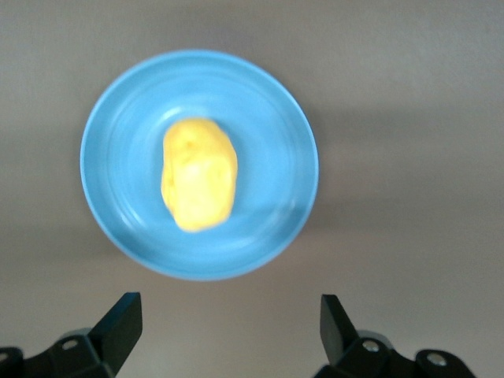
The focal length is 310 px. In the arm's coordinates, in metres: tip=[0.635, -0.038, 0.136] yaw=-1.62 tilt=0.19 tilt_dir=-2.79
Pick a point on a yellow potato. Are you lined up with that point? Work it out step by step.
Yellow potato: pixel (200, 167)
Going straight down, the gripper lands at: (230, 214)
Offset right in the image ≈ -0.021 m
Offset up in the image ≈ 0.056 m
Image right, in the arm's axes = (cos(yaw), sin(yaw)) = (cos(-1.62), sin(-1.62)) = (-0.049, -0.999)
Image up, in the arm's axes = (-sin(yaw), cos(yaw)) = (0.999, -0.049)
Move = offset right × image right + offset up × image up = -0.021 × (-0.049, -0.999) + 0.056 × (0.999, -0.049) = (0.057, 0.018) m
Goal = tip + move = (0.635, -0.038) + (0.057, 0.018) = (0.692, -0.020) m
Distance to move = √(0.057² + 0.018²) = 0.060 m
Lined up (within 0.02 m)? 0.060 ≥ 0.02, so no
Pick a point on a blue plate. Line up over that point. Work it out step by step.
Blue plate: pixel (172, 87)
Going straight down, the gripper lands at: (230, 214)
Offset right in the image ≈ -0.044 m
Offset up in the image ≈ 0.114 m
Image right, in the arm's axes = (cos(yaw), sin(yaw)) = (cos(-1.62), sin(-1.62)) = (-0.049, -0.999)
Image up, in the arm's axes = (-sin(yaw), cos(yaw)) = (0.999, -0.049)
Move = offset right × image right + offset up × image up = -0.044 × (-0.049, -0.999) + 0.114 × (0.999, -0.049) = (0.116, 0.038) m
Goal = tip + move = (0.635, -0.038) + (0.116, 0.038) = (0.751, 0.000) m
Distance to move = √(0.116² + 0.038²) = 0.122 m
Lined up to begin with (within 0.02 m)? 0.122 ≥ 0.02, so no
